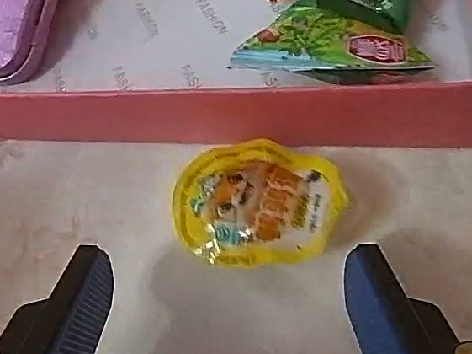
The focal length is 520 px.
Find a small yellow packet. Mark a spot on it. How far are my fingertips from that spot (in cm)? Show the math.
Where the fingertips would meet: pixel (236, 264), depth ≈ 12.9 cm
Small yellow packet: pixel (251, 204), depth ≈ 12.6 cm
Ahead = object depth - fingertip depth = 12.6 - 12.9 = -0.3 cm
Right of the fingertips ≈ 0.4 cm
Down from the fingertips ≈ -1.6 cm
Total distance = √(ahead² + right² + down²) = √((-0.3)² + 0.4² + (-1.6)²) = 1.7 cm
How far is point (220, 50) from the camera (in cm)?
18.2
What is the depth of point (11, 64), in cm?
17.9
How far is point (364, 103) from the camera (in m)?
0.13
